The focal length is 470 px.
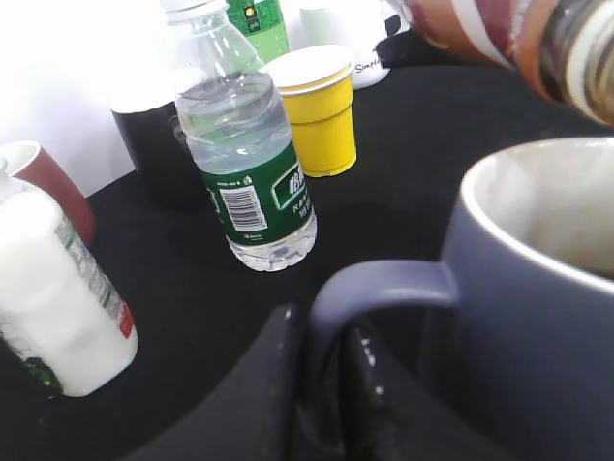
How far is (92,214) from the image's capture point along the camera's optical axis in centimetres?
38.6

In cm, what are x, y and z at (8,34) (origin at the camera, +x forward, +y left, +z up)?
(36.9, 23.2, 15.3)

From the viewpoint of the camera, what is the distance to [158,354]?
26.9 cm

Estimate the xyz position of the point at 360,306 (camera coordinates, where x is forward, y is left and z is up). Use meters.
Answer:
(0.093, -0.010, -0.015)

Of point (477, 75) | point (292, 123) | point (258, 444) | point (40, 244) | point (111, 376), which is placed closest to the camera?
point (258, 444)

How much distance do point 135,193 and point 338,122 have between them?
0.20 m

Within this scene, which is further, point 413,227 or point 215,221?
point 215,221

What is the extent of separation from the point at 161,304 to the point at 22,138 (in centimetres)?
21.3

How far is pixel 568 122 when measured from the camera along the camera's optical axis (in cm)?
35.6

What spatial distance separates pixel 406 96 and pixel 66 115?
310mm

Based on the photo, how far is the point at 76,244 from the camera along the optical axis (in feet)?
0.77

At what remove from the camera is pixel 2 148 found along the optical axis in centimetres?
36.3

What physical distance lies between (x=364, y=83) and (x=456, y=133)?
0.499 feet

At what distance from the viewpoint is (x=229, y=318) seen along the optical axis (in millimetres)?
278

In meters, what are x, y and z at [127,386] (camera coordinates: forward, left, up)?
(0.256, 0.095, -0.082)

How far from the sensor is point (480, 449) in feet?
0.21

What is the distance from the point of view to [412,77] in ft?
1.60

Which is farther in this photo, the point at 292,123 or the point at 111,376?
the point at 292,123

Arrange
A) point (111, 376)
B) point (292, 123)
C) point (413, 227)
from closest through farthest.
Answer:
point (111, 376), point (413, 227), point (292, 123)

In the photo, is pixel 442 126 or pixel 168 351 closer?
pixel 168 351

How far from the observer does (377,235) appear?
12.01 inches

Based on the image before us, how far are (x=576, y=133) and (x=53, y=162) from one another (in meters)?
0.38

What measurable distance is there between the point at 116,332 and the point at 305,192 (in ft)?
0.43
